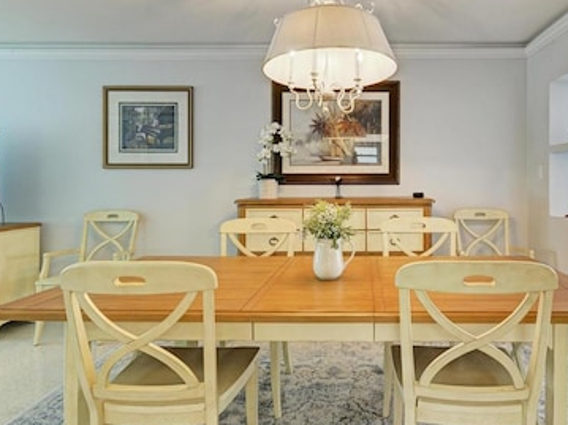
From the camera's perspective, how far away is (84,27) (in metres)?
3.49

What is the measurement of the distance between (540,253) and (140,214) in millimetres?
3545

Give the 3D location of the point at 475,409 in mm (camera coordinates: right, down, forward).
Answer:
(629, 637, 1451)

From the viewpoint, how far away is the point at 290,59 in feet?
6.39

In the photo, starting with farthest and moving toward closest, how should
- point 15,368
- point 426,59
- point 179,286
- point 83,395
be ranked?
point 426,59
point 15,368
point 83,395
point 179,286

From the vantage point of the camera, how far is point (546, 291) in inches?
51.3

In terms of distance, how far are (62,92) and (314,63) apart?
308 cm

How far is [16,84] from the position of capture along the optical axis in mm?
4099

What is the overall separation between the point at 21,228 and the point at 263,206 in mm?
2082

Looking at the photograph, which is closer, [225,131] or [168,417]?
[168,417]

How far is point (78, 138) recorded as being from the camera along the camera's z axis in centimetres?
411

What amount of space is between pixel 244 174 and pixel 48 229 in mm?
1877

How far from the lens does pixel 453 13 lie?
297 centimetres

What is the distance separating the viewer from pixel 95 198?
4156 mm

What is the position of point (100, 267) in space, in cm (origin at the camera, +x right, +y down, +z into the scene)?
(-55, 16, 139)

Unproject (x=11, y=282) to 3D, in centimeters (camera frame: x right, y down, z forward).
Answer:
(-222, 54, 380)

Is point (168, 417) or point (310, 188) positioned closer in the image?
point (168, 417)

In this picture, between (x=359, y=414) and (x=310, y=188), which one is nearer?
(x=359, y=414)

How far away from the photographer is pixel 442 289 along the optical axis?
130cm

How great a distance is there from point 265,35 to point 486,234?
2492mm

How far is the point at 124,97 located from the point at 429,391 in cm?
363

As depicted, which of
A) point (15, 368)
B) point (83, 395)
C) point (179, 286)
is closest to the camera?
point (179, 286)

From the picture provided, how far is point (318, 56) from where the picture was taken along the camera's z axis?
6.60 ft
